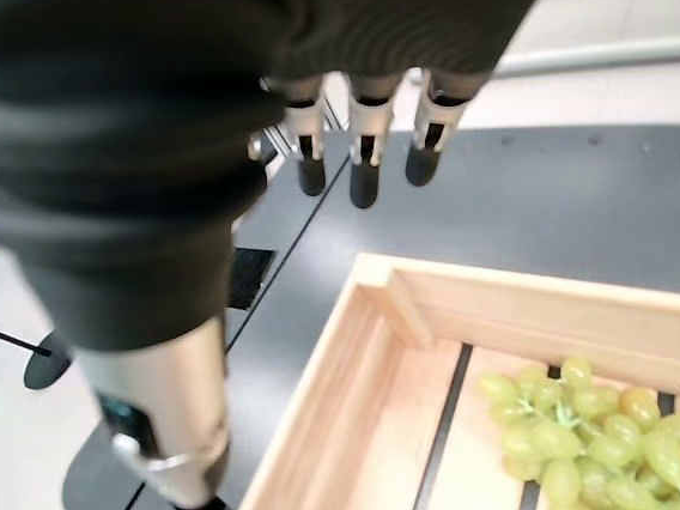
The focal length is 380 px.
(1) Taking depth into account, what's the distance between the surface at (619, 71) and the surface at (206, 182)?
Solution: Roughly 168.1 centimetres.
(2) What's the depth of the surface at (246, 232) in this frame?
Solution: It's about 67.0 centimetres away.
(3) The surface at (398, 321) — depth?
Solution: Roughly 36.8 centimetres.
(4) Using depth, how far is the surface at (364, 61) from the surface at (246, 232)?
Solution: Somewhere around 61.8 centimetres.
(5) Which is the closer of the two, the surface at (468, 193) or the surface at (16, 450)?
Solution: Pretty sure it's the surface at (468, 193).
